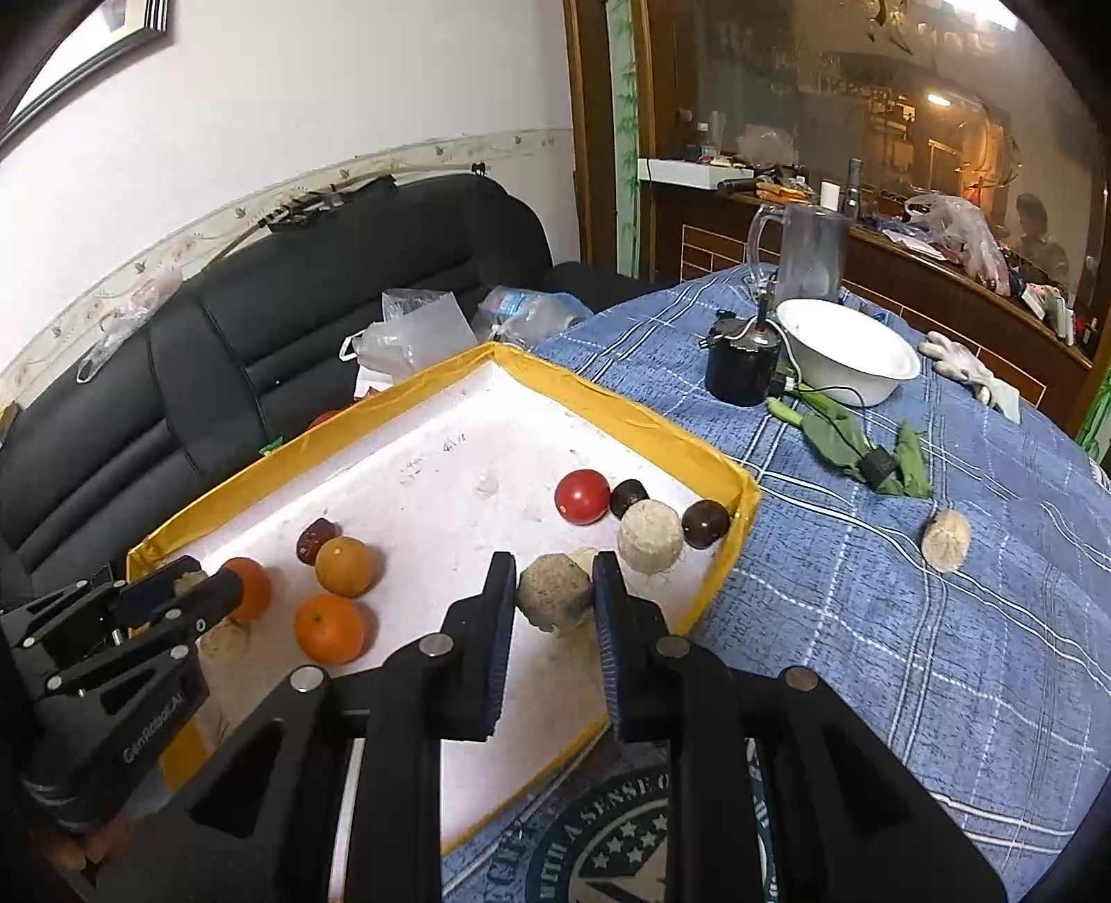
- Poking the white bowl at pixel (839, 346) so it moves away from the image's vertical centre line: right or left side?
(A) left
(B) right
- A
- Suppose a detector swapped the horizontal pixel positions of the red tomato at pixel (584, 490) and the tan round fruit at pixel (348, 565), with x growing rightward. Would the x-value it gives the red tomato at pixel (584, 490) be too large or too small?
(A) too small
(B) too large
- A
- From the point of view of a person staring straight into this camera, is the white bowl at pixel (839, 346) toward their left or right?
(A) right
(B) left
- B
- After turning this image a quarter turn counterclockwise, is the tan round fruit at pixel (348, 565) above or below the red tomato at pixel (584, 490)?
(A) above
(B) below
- B
